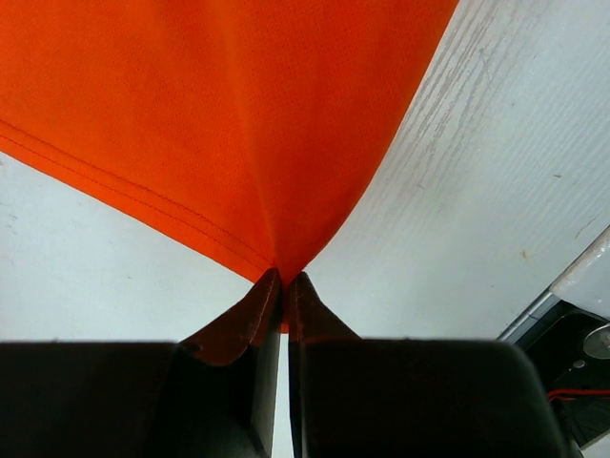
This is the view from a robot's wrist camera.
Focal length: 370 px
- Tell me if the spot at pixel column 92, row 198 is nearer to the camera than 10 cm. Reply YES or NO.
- NO
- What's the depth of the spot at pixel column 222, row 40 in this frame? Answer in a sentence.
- The estimated depth of the spot at pixel column 222, row 40 from the camera is 15.2 cm.
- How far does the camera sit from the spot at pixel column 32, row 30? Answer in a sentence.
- From where the picture was taken, the spot at pixel column 32, row 30 is about 16.9 cm away.
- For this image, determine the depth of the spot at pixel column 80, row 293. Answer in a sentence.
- Relative to the camera, the spot at pixel column 80, row 293 sits at a depth of 26.6 cm.
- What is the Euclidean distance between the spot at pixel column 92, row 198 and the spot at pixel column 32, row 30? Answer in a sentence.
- From the spot at pixel column 92, row 198 to the spot at pixel column 32, row 30 it is 9.0 cm.
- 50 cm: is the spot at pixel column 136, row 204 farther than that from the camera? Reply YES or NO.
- NO
